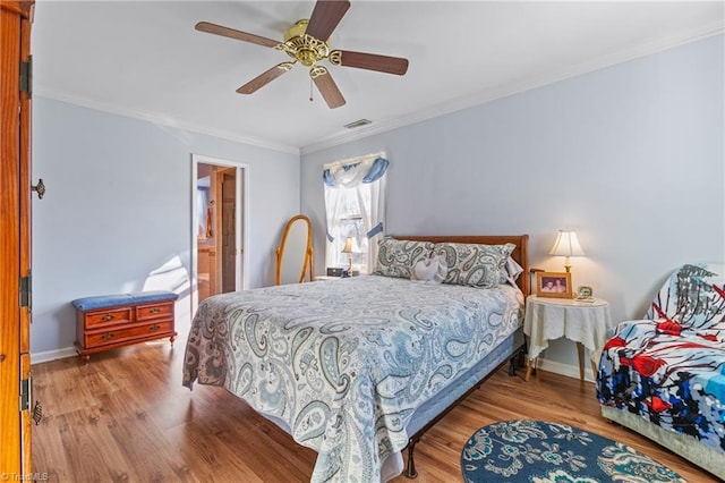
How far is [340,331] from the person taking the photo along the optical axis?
1535 millimetres

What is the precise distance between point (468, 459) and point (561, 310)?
1346 mm

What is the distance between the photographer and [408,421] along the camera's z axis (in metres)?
1.54

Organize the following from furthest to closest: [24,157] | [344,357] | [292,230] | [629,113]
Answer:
[292,230]
[629,113]
[344,357]
[24,157]

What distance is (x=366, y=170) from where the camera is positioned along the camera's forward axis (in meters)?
4.29

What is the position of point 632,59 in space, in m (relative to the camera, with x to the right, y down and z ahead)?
(2.06, -1.39, 2.55)

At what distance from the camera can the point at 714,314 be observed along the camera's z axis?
206cm

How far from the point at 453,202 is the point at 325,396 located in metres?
2.65

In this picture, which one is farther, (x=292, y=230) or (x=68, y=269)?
(x=292, y=230)

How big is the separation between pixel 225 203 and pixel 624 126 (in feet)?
16.6

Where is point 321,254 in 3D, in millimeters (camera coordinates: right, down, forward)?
(-624, 197, 5047)

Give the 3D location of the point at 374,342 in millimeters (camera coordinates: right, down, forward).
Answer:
(52, 442, 1458)

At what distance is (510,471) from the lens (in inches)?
66.1

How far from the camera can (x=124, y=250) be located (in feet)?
11.9

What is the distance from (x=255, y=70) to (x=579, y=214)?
2.99 meters

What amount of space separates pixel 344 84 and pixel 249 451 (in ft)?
9.61

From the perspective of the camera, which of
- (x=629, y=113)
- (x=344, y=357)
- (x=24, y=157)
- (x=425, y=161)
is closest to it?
(x=24, y=157)

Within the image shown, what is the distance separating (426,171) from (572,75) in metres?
1.55

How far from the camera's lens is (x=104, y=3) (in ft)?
6.54

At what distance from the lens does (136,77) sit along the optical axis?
2.91m

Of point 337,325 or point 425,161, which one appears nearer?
point 337,325

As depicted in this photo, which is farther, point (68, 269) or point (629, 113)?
point (68, 269)

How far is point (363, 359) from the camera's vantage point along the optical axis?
1375mm
